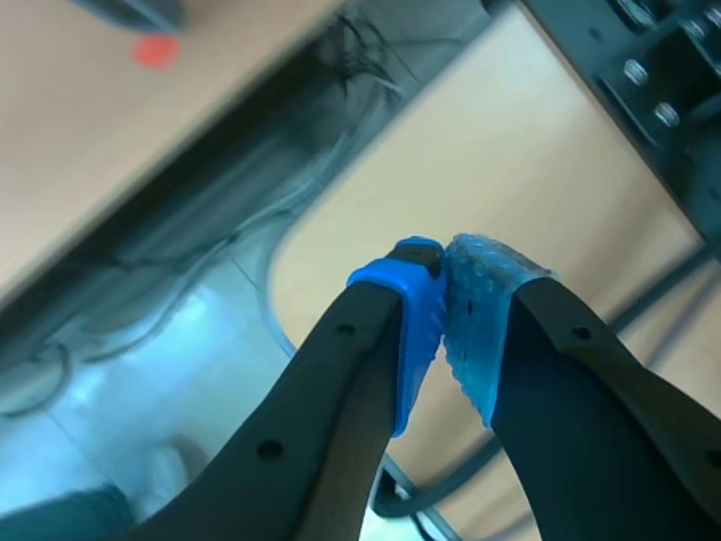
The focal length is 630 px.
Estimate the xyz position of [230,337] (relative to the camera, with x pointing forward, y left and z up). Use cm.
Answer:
(117.6, 23.9, -12.3)

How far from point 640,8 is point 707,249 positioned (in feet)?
0.470

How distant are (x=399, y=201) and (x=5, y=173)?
0.818ft

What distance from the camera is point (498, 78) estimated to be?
36.7 cm

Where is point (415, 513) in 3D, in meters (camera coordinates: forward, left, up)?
(0.392, -0.034, -0.150)

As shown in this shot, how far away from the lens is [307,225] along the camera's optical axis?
1.256 ft

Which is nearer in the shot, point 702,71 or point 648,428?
point 648,428

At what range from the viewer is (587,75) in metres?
0.358

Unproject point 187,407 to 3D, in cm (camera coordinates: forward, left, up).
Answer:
(119.6, 32.2, -25.5)

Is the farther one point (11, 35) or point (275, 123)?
point (275, 123)

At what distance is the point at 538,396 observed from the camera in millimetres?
95

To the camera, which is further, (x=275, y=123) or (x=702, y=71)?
(x=275, y=123)

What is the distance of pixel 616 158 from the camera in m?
0.371

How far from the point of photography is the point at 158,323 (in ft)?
3.851

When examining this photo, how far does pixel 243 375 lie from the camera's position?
1.185 m

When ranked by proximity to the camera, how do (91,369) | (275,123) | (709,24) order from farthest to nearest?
1. (91,369)
2. (275,123)
3. (709,24)

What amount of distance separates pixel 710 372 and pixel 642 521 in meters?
0.374

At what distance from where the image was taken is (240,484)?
0.213 feet

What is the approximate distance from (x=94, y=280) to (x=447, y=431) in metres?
0.371

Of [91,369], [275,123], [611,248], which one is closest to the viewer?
[611,248]

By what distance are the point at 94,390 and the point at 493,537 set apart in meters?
0.979

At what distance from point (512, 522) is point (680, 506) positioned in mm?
371

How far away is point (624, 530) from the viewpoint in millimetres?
73
